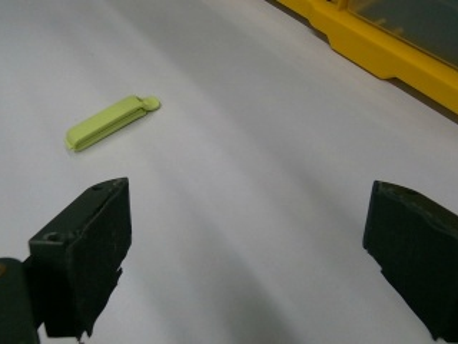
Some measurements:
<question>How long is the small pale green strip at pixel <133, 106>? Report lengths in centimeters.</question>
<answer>6.7 centimeters</answer>
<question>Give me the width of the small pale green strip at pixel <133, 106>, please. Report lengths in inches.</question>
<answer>0.6 inches</answer>
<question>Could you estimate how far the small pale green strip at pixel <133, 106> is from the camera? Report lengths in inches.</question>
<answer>8.2 inches</answer>
